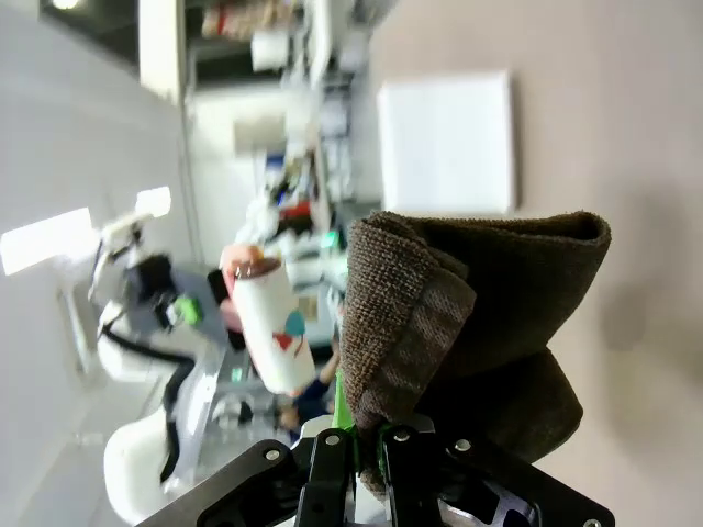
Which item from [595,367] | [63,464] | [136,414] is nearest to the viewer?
[595,367]

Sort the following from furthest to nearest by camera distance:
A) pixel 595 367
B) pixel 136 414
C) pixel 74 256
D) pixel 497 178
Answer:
pixel 136 414 → pixel 74 256 → pixel 497 178 → pixel 595 367

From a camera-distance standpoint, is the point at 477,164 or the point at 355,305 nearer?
the point at 355,305

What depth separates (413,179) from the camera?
33.9 centimetres

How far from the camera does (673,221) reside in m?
0.151

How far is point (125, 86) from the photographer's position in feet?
11.219

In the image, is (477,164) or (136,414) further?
(136,414)

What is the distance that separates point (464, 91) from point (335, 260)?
189.9 centimetres

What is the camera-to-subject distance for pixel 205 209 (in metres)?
5.395

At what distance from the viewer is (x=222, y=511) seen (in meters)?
0.081

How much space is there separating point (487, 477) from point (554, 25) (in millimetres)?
264

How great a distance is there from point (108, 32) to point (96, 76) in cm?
222.6

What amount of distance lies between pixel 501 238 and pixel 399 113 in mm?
248

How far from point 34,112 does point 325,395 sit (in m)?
2.784

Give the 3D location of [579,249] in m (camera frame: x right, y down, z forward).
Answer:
(0.072, -0.008, 0.113)

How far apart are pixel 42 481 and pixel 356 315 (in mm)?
2481

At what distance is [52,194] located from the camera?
7.076 feet

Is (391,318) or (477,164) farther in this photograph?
(477,164)

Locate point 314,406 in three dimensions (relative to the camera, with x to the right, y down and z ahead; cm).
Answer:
(-23.9, 85.9, 248.7)

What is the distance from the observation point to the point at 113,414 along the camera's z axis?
8.448ft

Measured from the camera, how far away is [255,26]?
130.39 inches

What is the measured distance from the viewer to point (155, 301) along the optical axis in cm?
44.4

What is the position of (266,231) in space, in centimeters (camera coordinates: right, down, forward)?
(-50.7, -25.4, 233.5)
